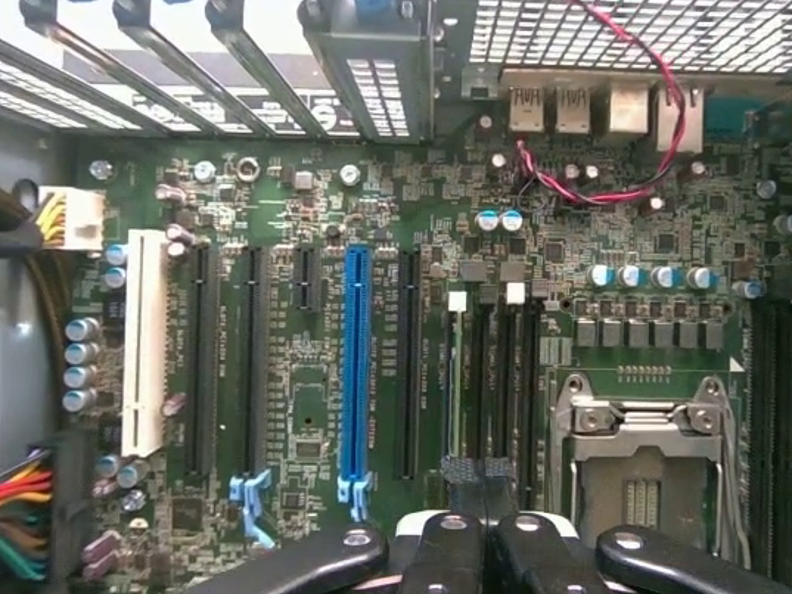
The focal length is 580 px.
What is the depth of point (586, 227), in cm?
23.8
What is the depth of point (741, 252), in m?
0.24
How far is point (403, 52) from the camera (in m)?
0.14
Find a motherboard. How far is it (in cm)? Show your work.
Location: (366, 316)
Edges: (97, 372), (751, 334)
Span in pixels = √((751 − 97)² + (372 − 334)²) = 655 px
Actual span ≈ 26.7 cm
Depth = focal length × actual span / span in pixels = 580 × 26.7 / 655 = 23.6 cm
